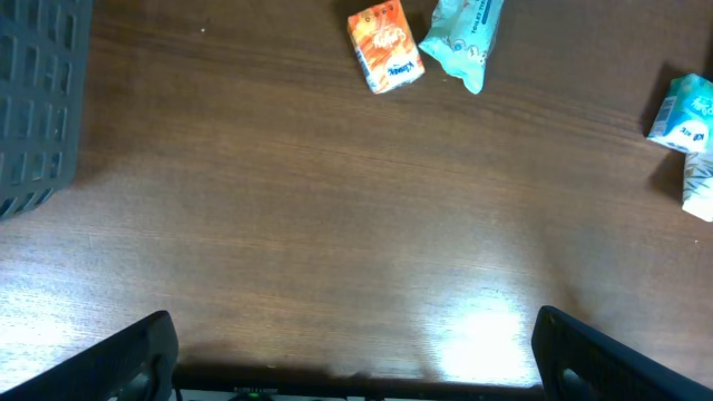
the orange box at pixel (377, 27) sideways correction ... 1.9 centimeters to the right
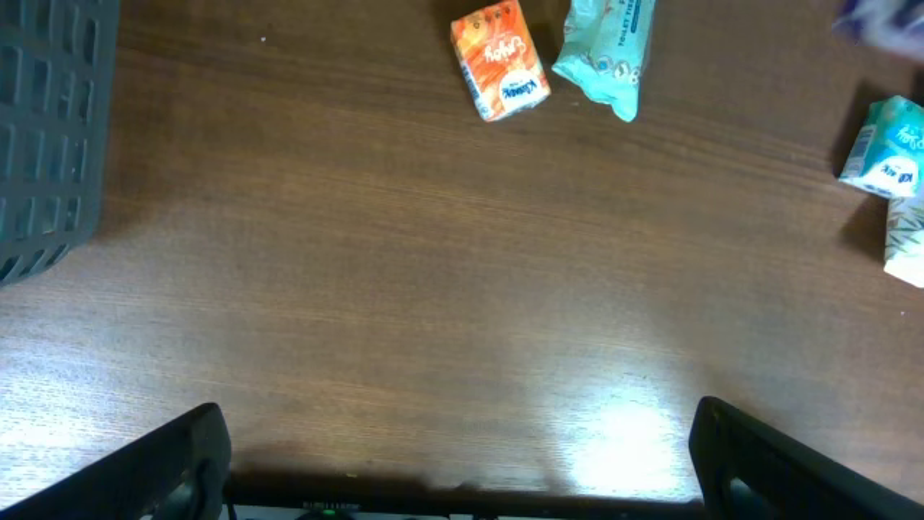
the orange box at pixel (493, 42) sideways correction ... 2.2 centimeters to the right
